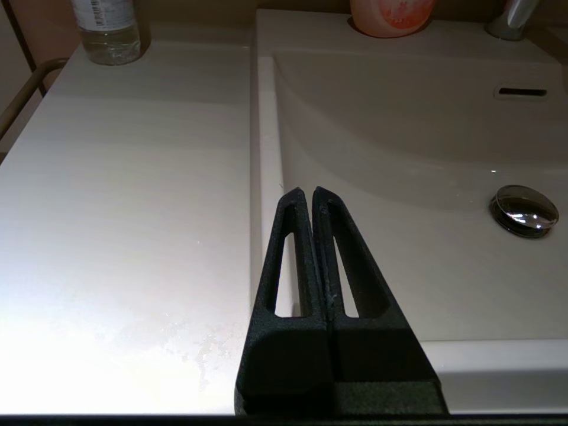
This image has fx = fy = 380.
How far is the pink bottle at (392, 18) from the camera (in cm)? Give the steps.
True size ≈ 8.7 cm
Opposite edges: (353, 18), (427, 18)
Size in pixels = 427 - 353 = 74 px
Distance from the camera = focal length × true size / size in pixels = 380 × 8.7 / 74 = 44.7 cm
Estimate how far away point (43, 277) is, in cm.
26.7
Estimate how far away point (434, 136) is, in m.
0.465
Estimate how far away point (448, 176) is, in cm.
47.0
